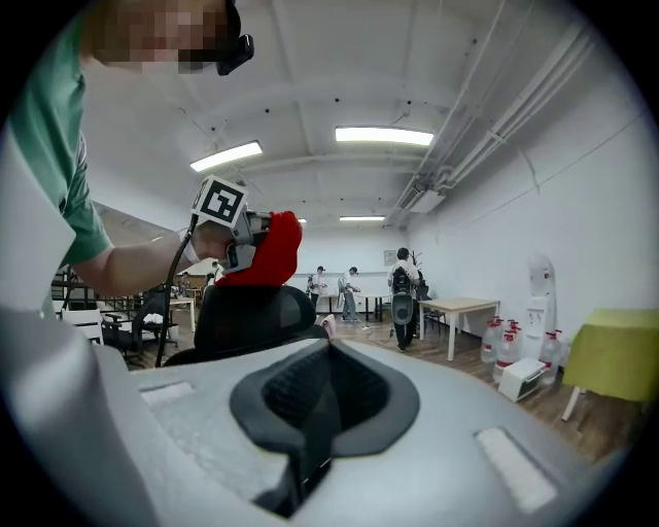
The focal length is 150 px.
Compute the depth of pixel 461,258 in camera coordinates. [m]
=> 2.67 m
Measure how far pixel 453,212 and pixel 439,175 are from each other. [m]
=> 0.98 m
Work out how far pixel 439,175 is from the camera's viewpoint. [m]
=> 2.36 m
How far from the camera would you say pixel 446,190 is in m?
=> 2.99 m
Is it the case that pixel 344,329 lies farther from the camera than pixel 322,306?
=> no
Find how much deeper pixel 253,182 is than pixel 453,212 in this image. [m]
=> 0.61 m
